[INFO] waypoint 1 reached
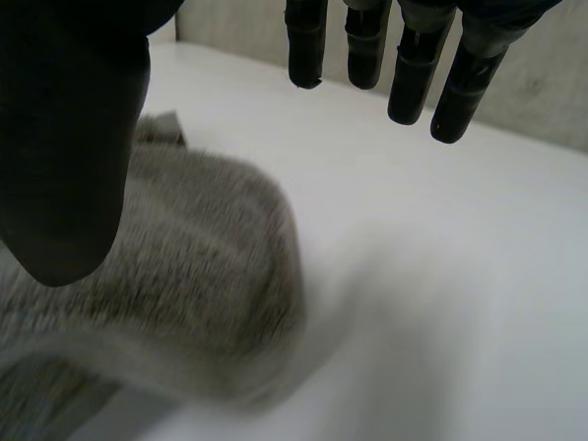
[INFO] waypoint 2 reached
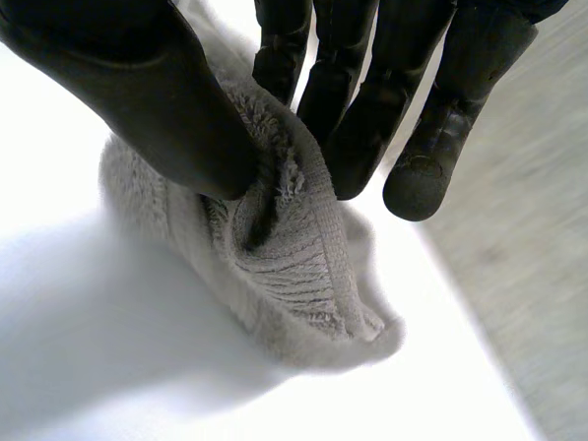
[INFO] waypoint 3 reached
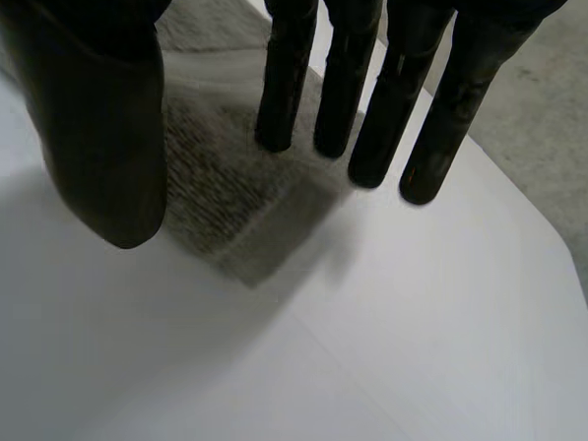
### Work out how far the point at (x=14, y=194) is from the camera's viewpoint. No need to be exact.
Around 4 inches.

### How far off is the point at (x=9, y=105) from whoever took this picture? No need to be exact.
Around 5 inches.

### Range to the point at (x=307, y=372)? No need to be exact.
Around 6 inches.

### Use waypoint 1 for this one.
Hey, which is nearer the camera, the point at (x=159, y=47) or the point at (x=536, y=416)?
The point at (x=536, y=416).

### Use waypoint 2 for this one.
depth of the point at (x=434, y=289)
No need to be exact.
Around 21 inches.

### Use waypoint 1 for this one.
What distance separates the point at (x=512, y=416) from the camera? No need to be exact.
Around 8 inches.

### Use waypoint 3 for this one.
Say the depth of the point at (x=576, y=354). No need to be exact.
Around 13 inches.

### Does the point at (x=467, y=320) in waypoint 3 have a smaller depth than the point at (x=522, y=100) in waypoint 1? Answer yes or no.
Yes.

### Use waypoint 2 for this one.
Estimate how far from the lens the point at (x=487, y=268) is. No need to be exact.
Around 22 inches.

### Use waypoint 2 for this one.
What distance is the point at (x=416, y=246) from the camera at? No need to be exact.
Around 22 inches.

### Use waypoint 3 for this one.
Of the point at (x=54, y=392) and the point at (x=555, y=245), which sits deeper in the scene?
The point at (x=555, y=245).

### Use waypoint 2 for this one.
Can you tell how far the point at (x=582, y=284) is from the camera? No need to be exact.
Around 20 inches.

